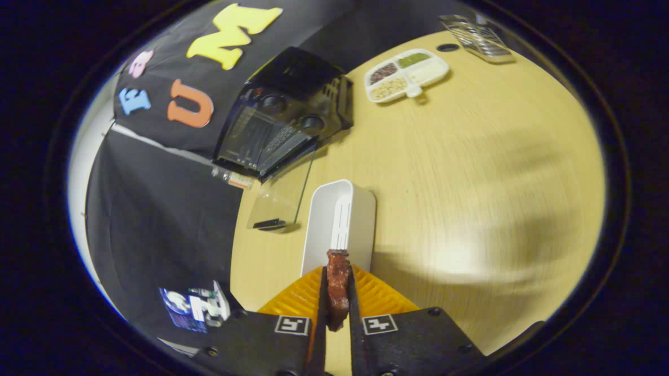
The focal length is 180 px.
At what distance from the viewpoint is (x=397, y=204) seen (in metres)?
0.195

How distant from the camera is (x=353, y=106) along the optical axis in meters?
0.354

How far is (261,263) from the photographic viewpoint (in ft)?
1.316

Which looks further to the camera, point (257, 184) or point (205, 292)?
point (205, 292)

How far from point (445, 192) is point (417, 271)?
0.094 m

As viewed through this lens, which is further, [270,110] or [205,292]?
[205,292]

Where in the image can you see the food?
(337, 294)

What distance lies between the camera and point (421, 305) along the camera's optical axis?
0.390 feet

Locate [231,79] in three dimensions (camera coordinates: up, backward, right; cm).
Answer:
(50.6, -49.9, -41.4)

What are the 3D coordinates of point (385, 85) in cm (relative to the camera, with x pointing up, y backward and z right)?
(21.9, -27.1, 9.1)

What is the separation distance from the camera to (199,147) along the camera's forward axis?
84.1 cm

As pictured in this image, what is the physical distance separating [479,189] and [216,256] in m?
1.470

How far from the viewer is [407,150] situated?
0.703 ft

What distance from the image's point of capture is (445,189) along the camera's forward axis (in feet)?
0.519

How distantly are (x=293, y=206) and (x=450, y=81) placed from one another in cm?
39.7

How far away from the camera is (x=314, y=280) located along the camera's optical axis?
112 mm

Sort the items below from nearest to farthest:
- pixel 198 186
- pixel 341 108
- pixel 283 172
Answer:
1. pixel 341 108
2. pixel 283 172
3. pixel 198 186

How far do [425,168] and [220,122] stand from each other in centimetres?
90.7
